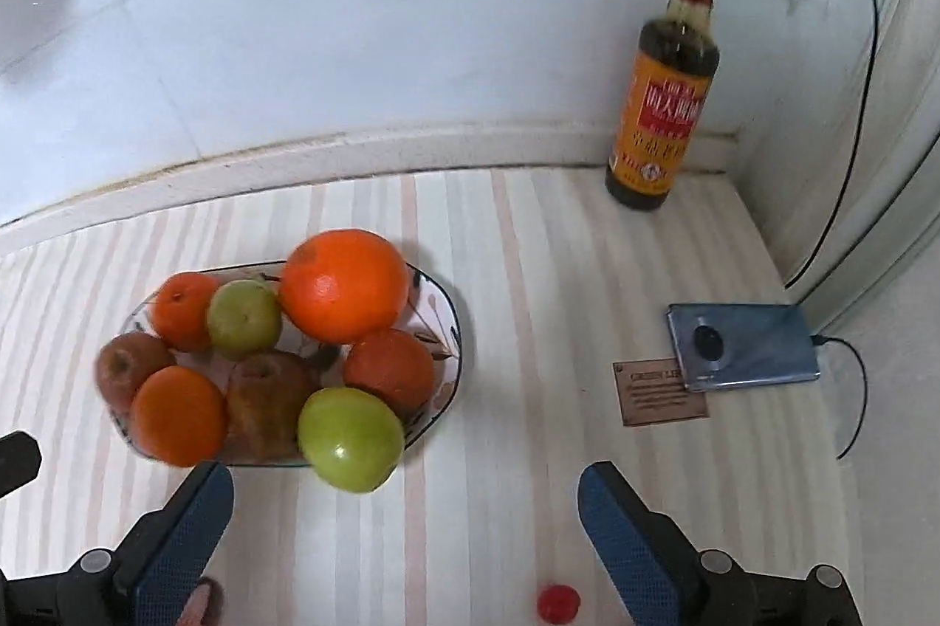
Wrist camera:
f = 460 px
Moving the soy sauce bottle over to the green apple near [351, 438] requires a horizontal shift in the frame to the left.
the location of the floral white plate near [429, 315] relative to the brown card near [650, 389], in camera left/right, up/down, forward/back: 16 cm to the left, 5 cm up and 2 cm forward
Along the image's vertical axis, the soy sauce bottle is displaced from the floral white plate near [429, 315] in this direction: up.
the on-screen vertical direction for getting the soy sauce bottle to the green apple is down
